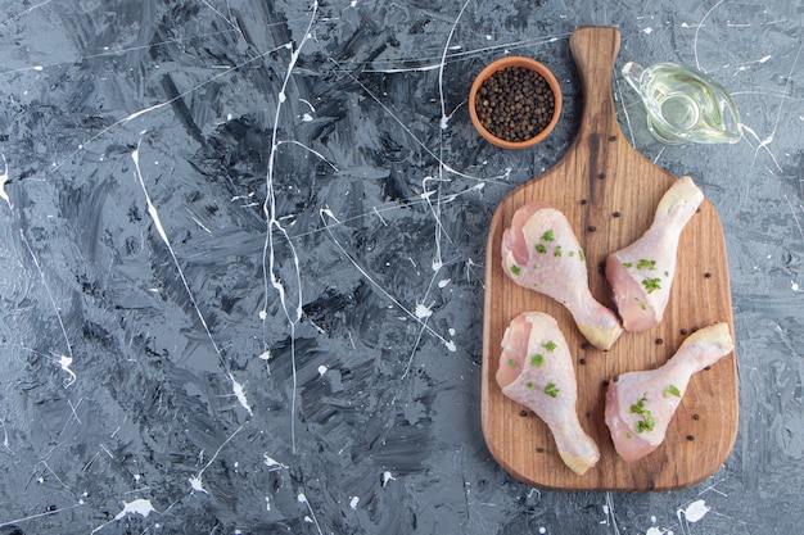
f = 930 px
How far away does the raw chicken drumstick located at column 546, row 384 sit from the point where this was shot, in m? 0.699 meters
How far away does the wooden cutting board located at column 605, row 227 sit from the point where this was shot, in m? 0.729 meters
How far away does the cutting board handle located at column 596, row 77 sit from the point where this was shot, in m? 0.728 meters
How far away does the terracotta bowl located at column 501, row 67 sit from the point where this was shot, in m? 0.731 meters
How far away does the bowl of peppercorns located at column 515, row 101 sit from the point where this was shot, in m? 0.727 meters
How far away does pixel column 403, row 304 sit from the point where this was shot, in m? 0.751 meters
